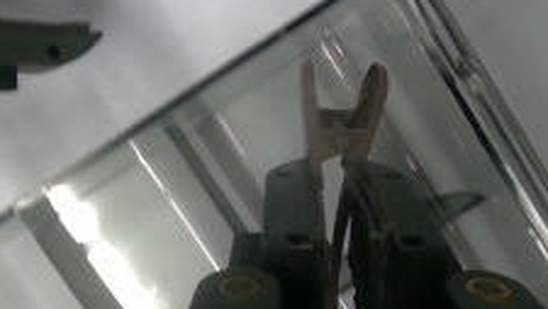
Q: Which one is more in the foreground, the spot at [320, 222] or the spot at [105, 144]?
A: spot at [320, 222]
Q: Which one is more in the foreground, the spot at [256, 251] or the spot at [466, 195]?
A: spot at [256, 251]
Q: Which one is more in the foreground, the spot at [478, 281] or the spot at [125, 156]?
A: spot at [478, 281]
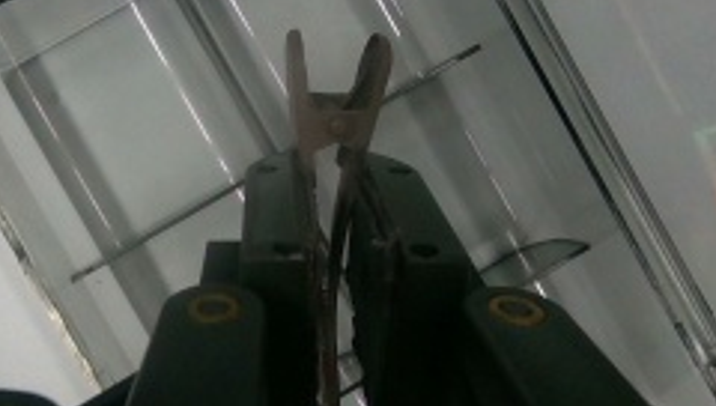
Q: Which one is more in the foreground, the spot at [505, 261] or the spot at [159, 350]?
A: spot at [159, 350]
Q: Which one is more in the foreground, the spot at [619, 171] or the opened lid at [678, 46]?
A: spot at [619, 171]
